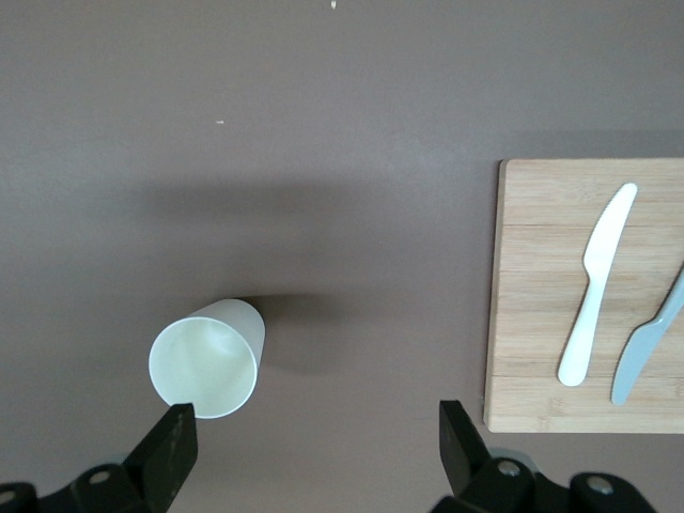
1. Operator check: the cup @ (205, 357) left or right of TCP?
Left.
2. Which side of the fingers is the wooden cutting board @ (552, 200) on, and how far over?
17.7 cm right.
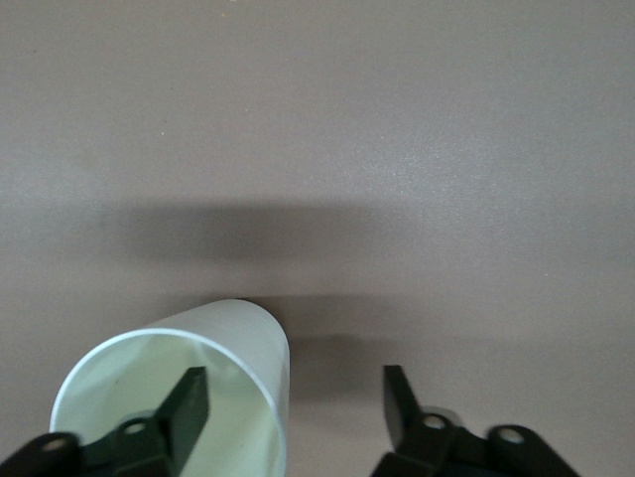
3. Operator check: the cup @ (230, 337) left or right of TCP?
Left.
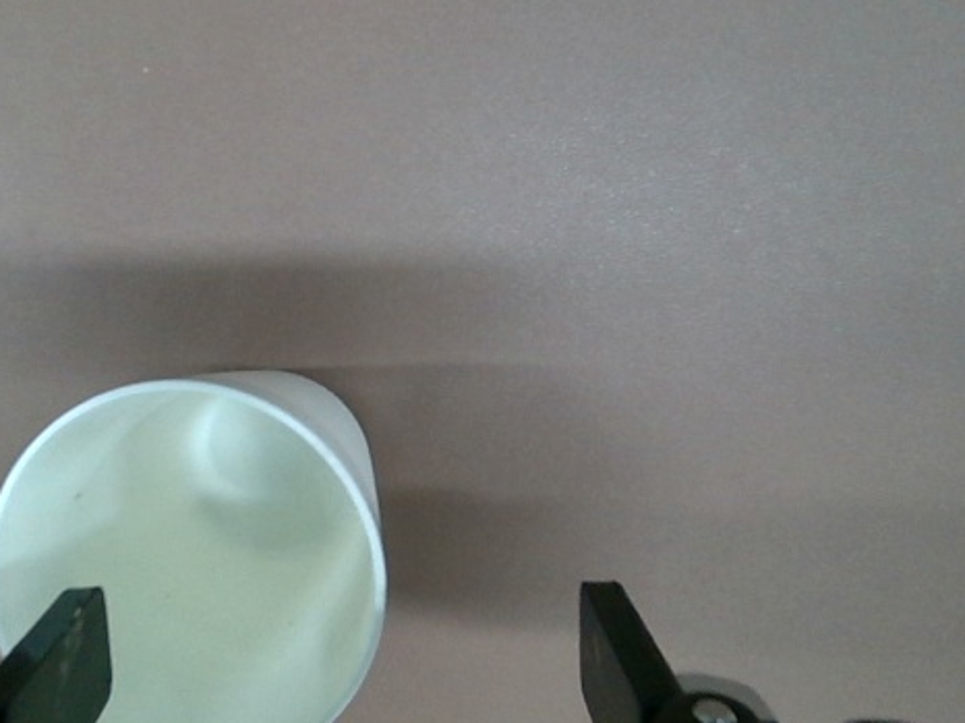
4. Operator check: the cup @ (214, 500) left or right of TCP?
Left.
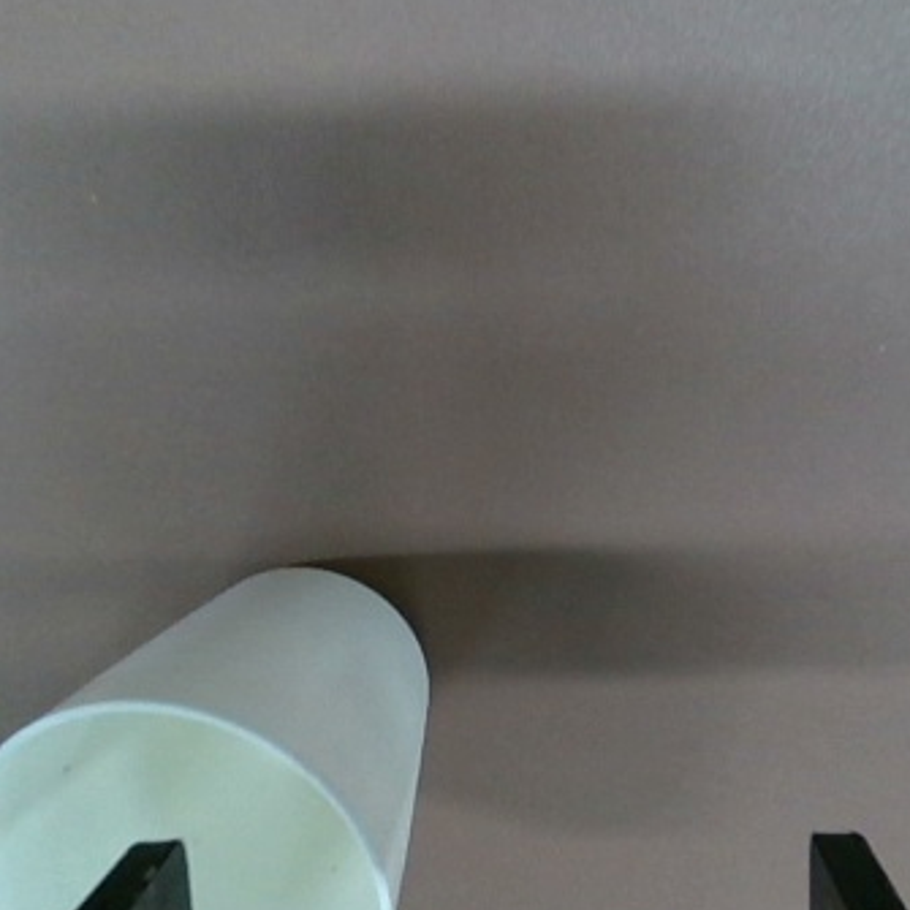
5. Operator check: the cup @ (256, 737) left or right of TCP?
Left.
